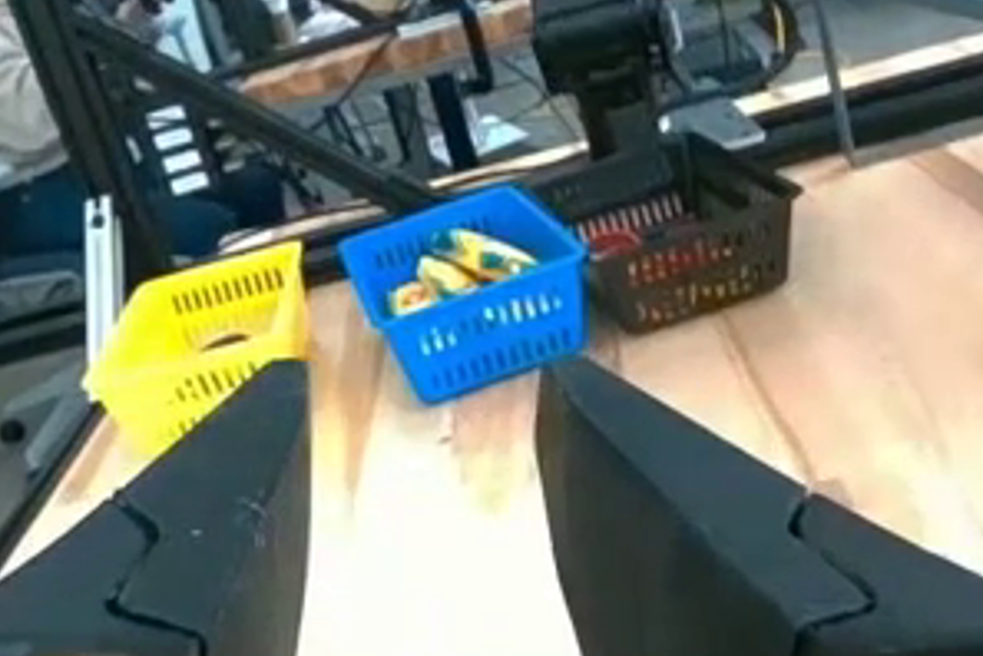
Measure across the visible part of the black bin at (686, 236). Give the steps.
Actual span ~ 10.8 cm
Edge pixels: (589, 258), (796, 189)
Apparent span = sqrt((796 - 589)**2 + (258 - 189)**2) = 218 px
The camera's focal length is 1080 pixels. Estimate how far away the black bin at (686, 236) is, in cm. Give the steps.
Distance = focal length * actual span / apparent span = 1080 * 10.8 / 218 = 53.5 cm
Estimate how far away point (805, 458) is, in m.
0.421
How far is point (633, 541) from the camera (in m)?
0.081
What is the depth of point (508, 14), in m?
1.647
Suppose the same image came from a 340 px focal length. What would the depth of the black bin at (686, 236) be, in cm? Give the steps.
Distance = focal length * actual span / apparent span = 340 * 10.8 / 218 = 16.8 cm
